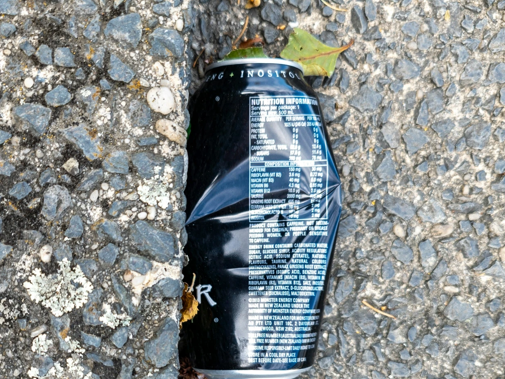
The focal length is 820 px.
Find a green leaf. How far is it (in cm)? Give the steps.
Pixel: (311, 53)
Edge pixels: (288, 42), (333, 65)
Apparent span = sqrt((333 - 288)**2 + (65 - 42)**2) = 51 px
Physical span ~ 2.9 cm
Depth = focal length * physical span / apparent span = 820 * 2.9 / 51 = 46.6 cm
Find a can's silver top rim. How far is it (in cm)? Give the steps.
Pixel: (255, 62)
Edge pixels: (205, 69), (301, 64)
Apparent span = sqrt((301 - 205)**2 + (69 - 64)**2) = 96 px
Physical span ~ 4.8 cm
Depth = focal length * physical span / apparent span = 820 * 4.8 / 96 = 41.0 cm
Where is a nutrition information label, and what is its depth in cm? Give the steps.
Pixel: (286, 228)
Edge pixels: (283, 366), (288, 95)
Apparent span = sqrt((288 - 283)**2 + (366 - 95)**2) = 271 px
Physical span ~ 13.6 cm
Depth = focal length * physical span / apparent span = 820 * 13.6 / 271 = 41.2 cm
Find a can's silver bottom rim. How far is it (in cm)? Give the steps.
Pixel: (253, 375)
Edge pixels: (195, 370), (310, 369)
Apparent span = sqrt((310 - 195)**2 + (370 - 369)**2) = 115 px
Physical span ~ 5.8 cm
Depth = focal length * physical span / apparent span = 820 * 5.8 / 115 = 41.4 cm
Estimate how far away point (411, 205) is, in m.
0.473
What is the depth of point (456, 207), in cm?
47.3
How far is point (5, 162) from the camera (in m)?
0.404
